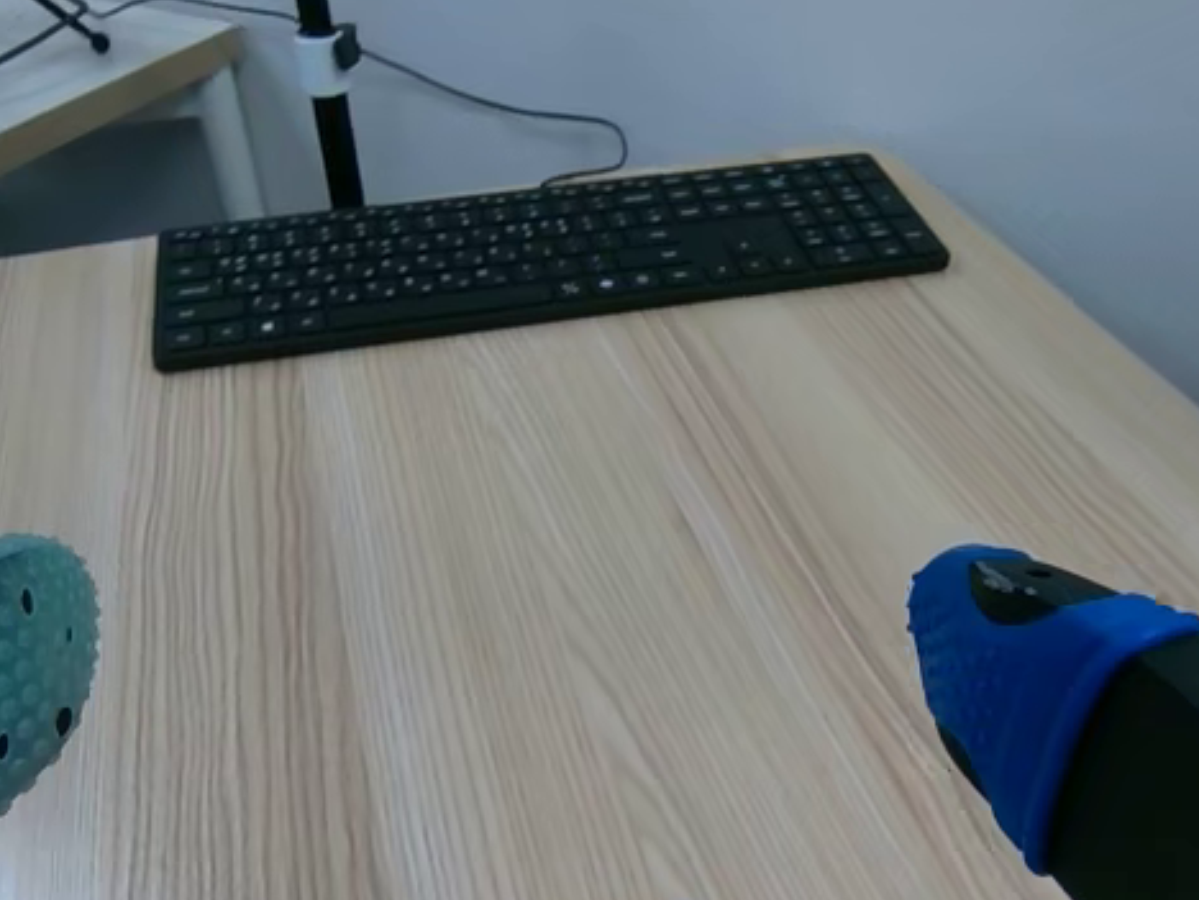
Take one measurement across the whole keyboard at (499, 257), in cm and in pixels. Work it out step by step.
Physical size ~ 41.3 cm
Opposite edges: (155, 302), (910, 204)
Apparent size = sqrt((910 - 155)**2 + (302 - 204)**2) = 761 px
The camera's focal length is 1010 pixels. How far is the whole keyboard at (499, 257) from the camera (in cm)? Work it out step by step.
Depth = focal length * physical size / apparent size = 1010 * 41.3 / 761 = 54.8 cm
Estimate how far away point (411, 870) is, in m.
0.302
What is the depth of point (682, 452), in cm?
44.0
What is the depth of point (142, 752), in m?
0.331
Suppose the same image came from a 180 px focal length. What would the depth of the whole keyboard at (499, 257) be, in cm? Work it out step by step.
Depth = focal length * physical size / apparent size = 180 * 41.3 / 761 = 9.8 cm
